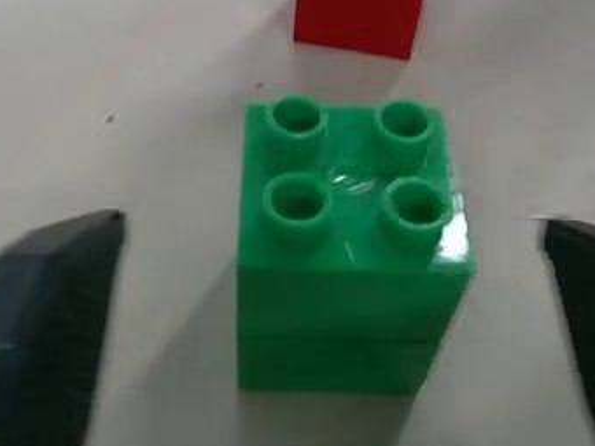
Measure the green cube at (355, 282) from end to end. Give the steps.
Actual size ≈ 4.7 cm
Edge pixels: (354, 389), (359, 107)
Size in the image = √((359 − 354)² + (389 − 107)²) = 282 px
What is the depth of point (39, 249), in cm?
7.9
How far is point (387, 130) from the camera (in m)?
0.11
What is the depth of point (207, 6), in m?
0.20
